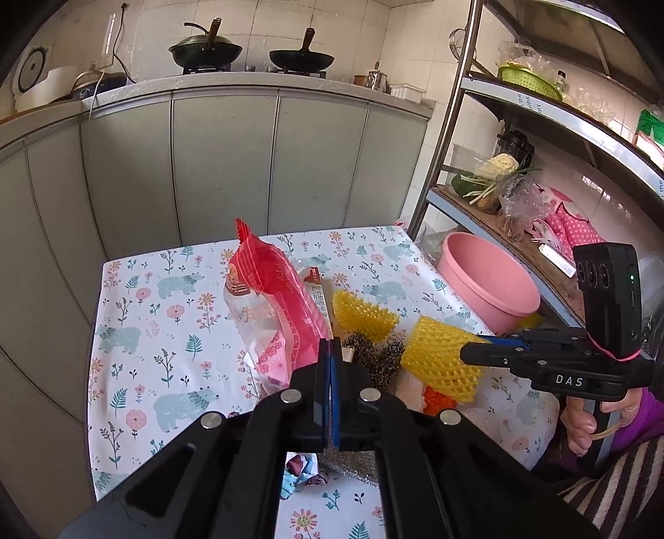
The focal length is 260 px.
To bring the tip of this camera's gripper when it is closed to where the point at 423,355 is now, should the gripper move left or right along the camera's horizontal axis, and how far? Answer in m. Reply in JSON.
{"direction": "right", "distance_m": 0.074}

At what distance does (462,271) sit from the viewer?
1.176ft

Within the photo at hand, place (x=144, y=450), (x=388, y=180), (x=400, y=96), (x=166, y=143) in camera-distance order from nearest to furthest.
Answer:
(x=144, y=450), (x=166, y=143), (x=400, y=96), (x=388, y=180)

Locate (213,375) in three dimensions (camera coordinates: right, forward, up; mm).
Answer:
(-112, 216, -90)

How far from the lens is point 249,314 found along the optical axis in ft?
0.504

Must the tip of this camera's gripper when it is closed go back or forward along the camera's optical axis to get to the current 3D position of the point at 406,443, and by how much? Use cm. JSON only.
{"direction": "back", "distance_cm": 7.5}

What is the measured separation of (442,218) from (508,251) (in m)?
0.670

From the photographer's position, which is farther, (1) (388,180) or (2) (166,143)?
(1) (388,180)

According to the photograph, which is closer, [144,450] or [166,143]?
[144,450]

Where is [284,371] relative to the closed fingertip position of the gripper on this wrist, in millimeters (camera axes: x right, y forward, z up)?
(-29, 24, -22)

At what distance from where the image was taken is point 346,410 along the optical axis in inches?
2.96

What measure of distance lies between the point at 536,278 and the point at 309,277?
1.776 ft

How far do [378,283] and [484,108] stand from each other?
41.32 inches

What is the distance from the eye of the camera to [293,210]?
112.6 centimetres

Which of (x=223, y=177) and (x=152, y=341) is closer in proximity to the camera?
(x=152, y=341)

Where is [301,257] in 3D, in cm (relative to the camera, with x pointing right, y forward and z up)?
(-4.3, 37.7, 3.7)

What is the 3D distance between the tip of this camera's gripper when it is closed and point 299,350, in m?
0.024

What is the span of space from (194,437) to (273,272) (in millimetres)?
106

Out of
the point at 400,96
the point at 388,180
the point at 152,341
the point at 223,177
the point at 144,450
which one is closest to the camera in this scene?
the point at 144,450

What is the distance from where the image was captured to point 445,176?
0.764 meters

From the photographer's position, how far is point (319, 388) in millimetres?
85

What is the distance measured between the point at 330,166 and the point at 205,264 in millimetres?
892

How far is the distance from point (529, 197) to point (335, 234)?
609 millimetres

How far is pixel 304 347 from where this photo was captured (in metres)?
0.146

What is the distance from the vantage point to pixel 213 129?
2.393ft

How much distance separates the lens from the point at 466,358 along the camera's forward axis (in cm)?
17.9

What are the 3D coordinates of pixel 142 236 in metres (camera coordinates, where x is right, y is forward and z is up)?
(-0.782, 0.842, 0.190)
